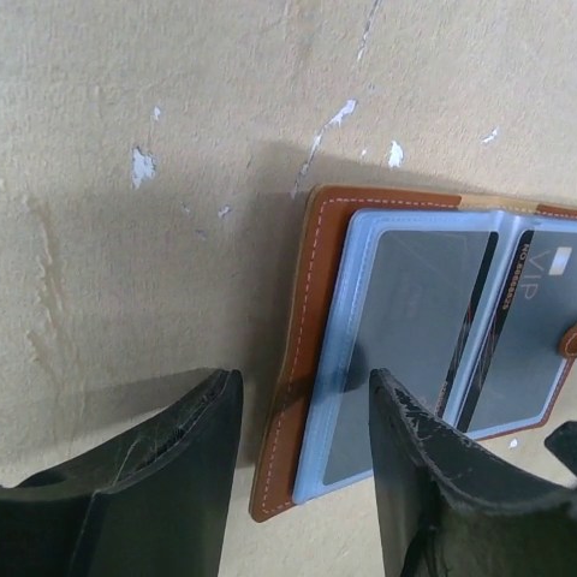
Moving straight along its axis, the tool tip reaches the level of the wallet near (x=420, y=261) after 1.2 inches.
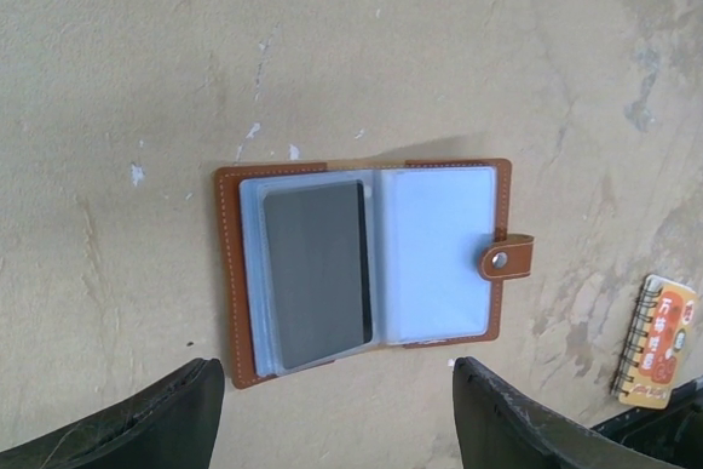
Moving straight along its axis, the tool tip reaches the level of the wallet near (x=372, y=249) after 4.4 inches.
